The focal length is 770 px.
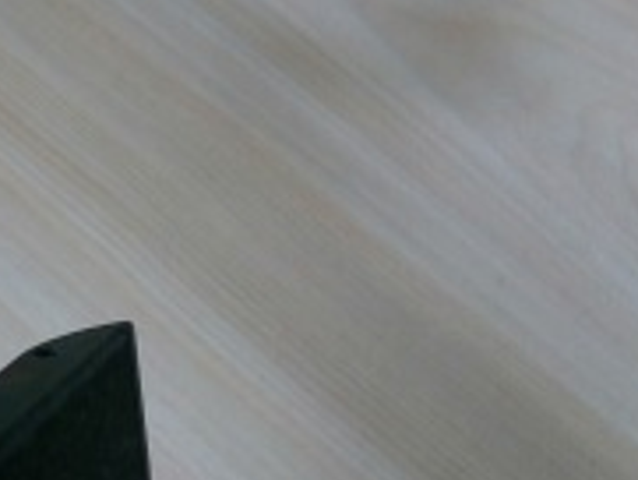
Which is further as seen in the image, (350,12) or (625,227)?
(350,12)

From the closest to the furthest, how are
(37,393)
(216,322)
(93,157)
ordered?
(37,393) < (216,322) < (93,157)

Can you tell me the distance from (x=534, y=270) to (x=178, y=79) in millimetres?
118

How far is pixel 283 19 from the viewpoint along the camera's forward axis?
0.238 meters

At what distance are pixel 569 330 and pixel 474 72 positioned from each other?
80 millimetres

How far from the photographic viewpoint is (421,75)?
0.226m

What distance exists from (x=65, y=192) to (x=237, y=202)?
0.165 feet

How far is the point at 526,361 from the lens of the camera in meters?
0.197

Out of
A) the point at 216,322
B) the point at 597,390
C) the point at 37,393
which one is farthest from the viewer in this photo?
the point at 216,322

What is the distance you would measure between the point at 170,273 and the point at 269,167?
0.041 meters

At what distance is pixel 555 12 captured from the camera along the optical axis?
22.6 centimetres

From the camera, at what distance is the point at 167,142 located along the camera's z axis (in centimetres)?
23.2

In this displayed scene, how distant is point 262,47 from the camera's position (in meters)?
0.236

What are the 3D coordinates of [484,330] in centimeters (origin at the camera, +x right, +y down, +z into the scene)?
(4.5, 2.4, 20.2)

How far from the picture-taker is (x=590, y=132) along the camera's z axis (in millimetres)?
213

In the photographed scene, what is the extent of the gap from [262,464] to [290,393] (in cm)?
2.0

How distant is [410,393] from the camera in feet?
0.655

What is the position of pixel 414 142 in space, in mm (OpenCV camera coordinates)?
(28, -27, 220)

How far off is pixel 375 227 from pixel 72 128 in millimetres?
94

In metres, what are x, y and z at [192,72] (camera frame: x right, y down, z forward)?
(-0.036, -0.049, 0.238)

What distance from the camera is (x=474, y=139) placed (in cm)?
21.8

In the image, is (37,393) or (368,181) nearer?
(37,393)

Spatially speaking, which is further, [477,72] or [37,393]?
[477,72]
